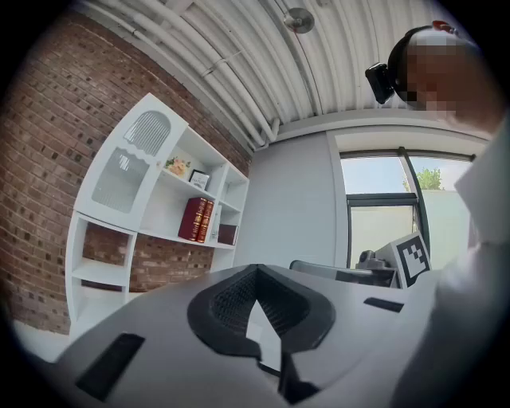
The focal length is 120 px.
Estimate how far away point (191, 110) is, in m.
0.90
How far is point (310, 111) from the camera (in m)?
1.25
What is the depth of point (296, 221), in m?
1.09
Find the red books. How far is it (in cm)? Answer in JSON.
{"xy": [198, 220], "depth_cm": 68.5}
